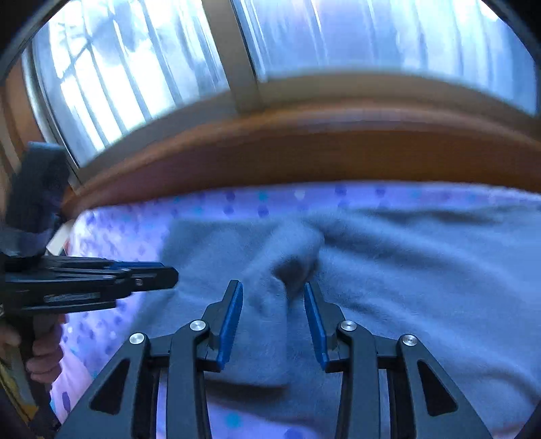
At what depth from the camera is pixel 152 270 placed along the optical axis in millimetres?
146

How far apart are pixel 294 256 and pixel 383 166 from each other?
165mm

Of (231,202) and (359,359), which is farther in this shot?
(231,202)

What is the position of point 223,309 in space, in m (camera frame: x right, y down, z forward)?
(-0.022, 0.037, 0.089)

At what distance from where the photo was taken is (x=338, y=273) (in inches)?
6.13

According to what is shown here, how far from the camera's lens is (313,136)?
0.21 m

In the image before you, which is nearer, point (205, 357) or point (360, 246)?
point (205, 357)

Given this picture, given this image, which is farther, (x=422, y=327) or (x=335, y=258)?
(x=335, y=258)

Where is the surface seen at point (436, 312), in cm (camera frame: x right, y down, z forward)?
(12.8, 6.5, 11.4)

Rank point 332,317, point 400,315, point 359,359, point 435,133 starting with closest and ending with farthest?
1. point 359,359
2. point 332,317
3. point 400,315
4. point 435,133

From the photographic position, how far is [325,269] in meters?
0.16

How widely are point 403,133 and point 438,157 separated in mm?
64

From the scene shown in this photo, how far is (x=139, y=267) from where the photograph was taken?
0.14 metres

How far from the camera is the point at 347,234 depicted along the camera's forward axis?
0.17 meters

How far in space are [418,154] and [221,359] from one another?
274 millimetres

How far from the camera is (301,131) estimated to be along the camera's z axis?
0.21m

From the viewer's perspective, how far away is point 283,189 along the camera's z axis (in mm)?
255

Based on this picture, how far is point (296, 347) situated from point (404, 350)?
8.7 centimetres

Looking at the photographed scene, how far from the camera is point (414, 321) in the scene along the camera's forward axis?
0.376 ft

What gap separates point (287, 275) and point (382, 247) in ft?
0.28

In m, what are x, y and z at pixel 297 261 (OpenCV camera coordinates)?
(0.019, 0.024, 0.150)

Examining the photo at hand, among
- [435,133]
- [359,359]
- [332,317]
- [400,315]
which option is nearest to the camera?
[359,359]

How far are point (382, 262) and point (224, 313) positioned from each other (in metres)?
0.13
